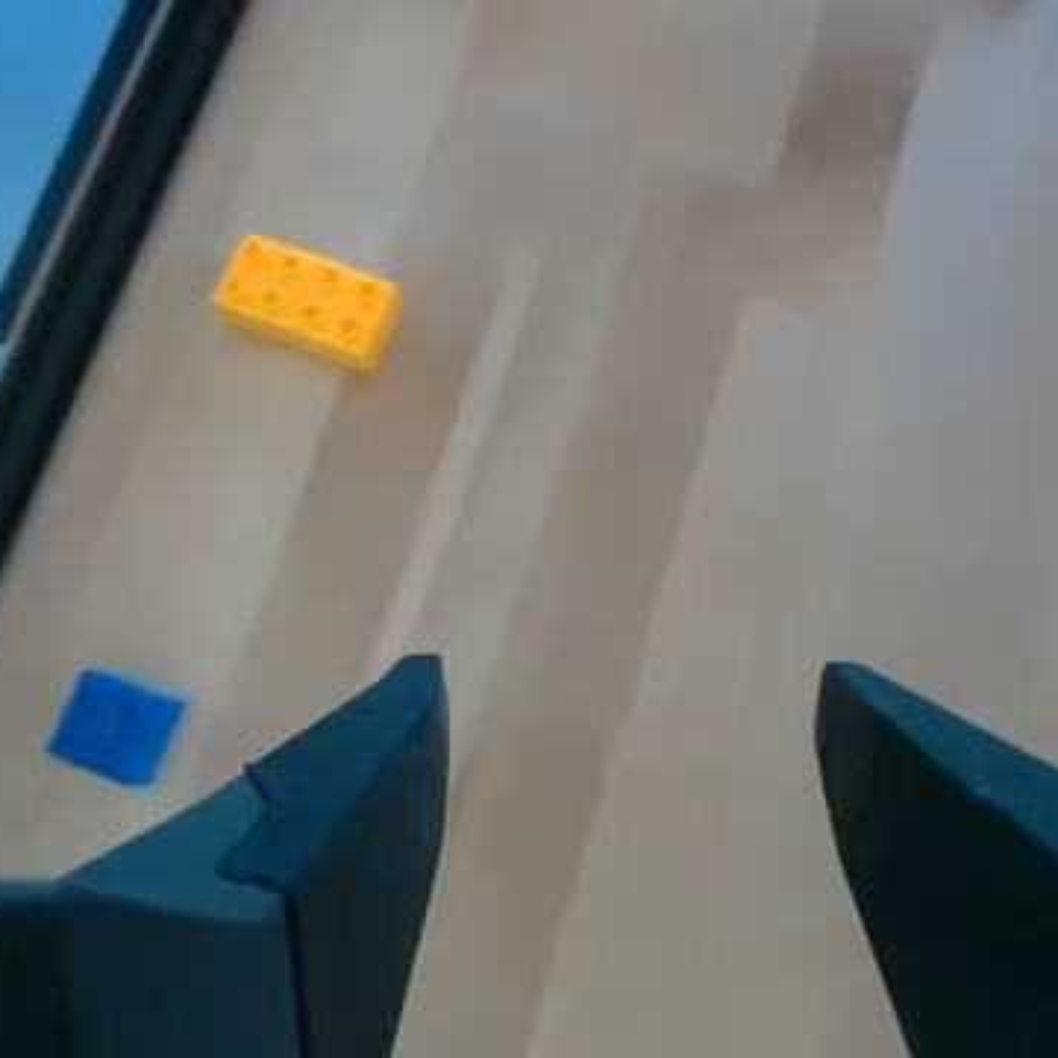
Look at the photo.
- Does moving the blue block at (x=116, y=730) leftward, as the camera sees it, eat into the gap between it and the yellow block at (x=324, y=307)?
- no
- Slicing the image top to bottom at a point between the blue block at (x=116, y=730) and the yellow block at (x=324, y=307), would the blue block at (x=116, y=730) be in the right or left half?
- left
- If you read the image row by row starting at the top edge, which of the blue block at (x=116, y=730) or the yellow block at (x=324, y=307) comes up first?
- the yellow block
